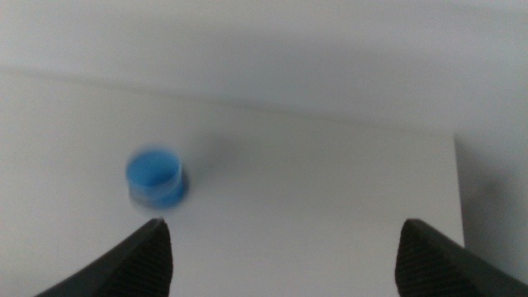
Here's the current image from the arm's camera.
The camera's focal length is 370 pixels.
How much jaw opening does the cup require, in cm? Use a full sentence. Edge to edge, the cup spans 7.5 centimetres.
